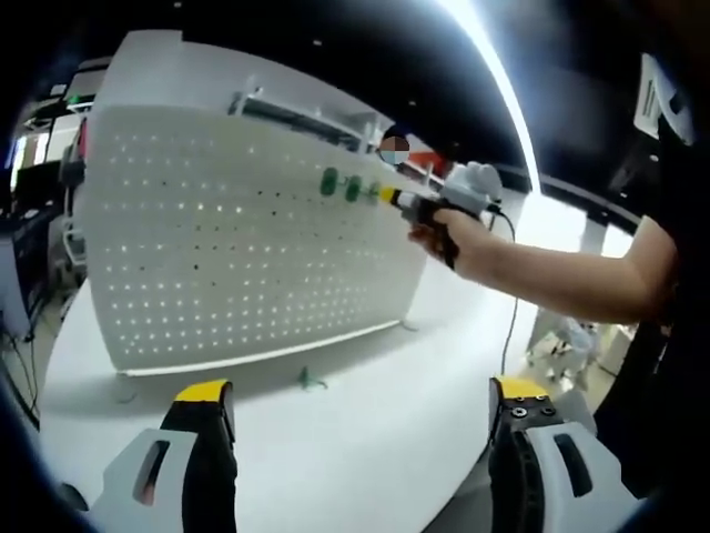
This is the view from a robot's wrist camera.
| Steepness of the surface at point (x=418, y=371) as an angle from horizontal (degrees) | 0 |
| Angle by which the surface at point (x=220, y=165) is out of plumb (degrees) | 0 |
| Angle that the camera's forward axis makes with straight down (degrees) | 74 |
